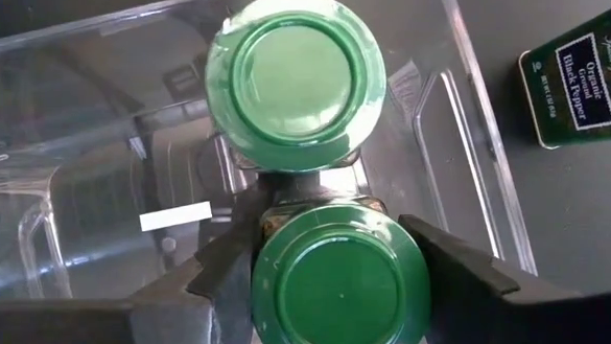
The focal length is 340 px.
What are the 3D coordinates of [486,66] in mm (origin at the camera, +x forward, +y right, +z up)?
(220, 117, 69)

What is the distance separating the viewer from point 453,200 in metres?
0.216

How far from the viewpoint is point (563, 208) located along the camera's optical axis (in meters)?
0.221

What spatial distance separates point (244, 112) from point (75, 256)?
0.173 meters

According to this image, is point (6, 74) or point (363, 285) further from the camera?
point (6, 74)

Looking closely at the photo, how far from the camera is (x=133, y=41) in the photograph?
0.205 metres

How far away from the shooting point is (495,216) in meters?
0.218

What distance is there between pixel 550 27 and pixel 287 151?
0.749 feet

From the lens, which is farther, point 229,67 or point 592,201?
point 592,201

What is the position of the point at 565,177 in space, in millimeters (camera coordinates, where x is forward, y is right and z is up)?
(222, 170, -3)

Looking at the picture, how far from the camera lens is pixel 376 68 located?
98 mm

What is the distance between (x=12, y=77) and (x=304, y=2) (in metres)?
0.206

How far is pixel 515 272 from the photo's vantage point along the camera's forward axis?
0.067 metres

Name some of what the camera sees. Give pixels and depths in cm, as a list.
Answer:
- jars [338,292]: 8.2 cm

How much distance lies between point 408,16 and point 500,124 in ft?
0.302

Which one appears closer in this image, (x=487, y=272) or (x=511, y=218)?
(x=487, y=272)

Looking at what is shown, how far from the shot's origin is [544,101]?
19.1 centimetres

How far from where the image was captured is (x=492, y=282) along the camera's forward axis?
0.206 ft
